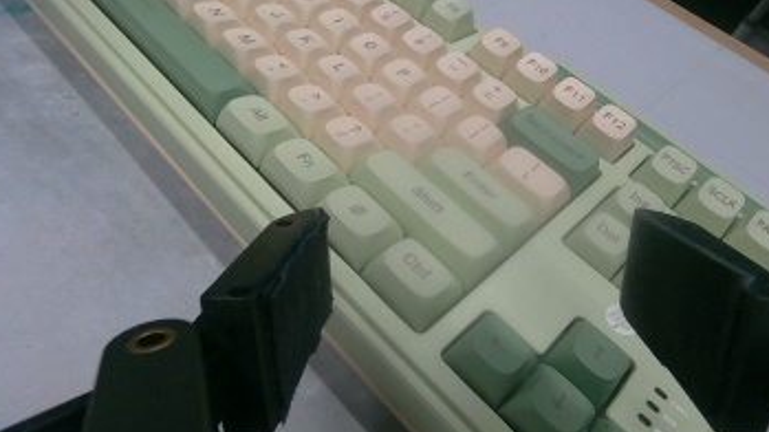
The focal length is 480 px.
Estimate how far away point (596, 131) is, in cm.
17.8
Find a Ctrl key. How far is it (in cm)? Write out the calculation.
Location: (406, 276)
Endpoints: (385, 252), (441, 311)
Size in the image = sqrt((441 - 385)^2 + (311 - 252)^2) = 81 px
Actual size: about 2.1 cm
Depth = focal length * actual size / size in the image = 480 * 2.1 / 81 = 12.4 cm
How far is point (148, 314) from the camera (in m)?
0.13
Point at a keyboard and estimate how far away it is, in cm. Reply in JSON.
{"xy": [318, 80], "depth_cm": 16.9}
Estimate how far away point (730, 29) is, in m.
1.43
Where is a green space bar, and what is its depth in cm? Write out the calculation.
Location: (186, 58)
Endpoints: (136, 46), (173, 11)
Size in the image = sqrt((173 - 136)^2 + (46 - 11)^2) = 51 px
Actual size: about 1.8 cm
Depth = focal length * actual size / size in the image = 480 * 1.8 / 51 = 16.9 cm
